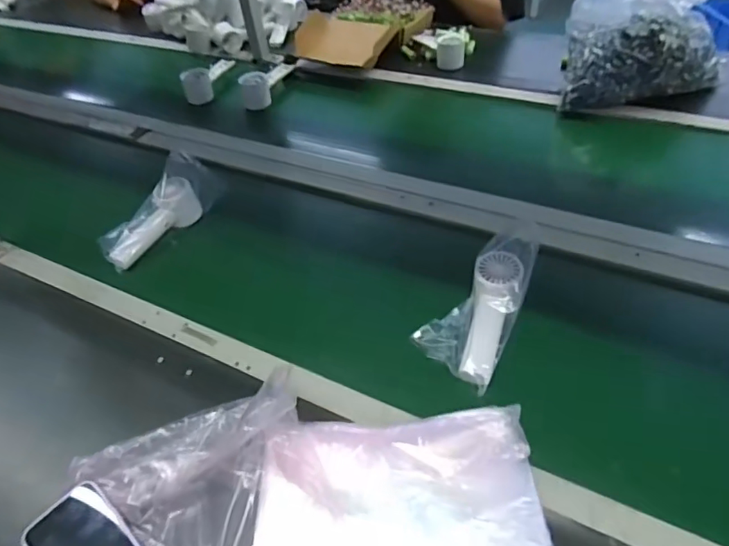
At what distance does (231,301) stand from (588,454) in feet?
2.126

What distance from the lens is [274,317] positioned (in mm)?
1007

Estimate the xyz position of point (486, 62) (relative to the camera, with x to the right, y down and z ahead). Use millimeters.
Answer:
(320, -551, 1394)

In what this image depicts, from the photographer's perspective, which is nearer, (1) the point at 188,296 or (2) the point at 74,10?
(1) the point at 188,296

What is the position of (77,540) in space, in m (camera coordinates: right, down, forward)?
(-0.262, 0.245, 0.486)

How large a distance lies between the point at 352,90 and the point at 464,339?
802 millimetres

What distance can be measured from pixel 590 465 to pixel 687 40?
72.1 centimetres

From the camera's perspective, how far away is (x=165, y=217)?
0.788m

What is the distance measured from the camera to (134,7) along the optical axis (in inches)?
60.92

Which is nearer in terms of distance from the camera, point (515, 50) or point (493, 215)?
point (493, 215)

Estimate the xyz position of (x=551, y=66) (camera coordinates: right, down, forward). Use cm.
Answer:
(47.4, -52.5, 135.0)

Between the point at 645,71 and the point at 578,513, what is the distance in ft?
2.409

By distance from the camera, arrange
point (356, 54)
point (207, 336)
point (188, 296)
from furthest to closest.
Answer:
point (356, 54) → point (188, 296) → point (207, 336)

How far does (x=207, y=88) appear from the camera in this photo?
1116mm

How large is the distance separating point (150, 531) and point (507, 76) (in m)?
1.315

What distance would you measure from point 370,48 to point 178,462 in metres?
0.878

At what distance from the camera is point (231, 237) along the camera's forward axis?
3.052 ft

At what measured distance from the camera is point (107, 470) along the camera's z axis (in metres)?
0.538

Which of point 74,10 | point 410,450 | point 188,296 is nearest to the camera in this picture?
point 410,450

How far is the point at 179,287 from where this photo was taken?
2.862 ft

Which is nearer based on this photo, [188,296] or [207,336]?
[207,336]

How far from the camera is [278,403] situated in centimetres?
49.7

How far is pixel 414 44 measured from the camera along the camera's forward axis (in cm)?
117.3
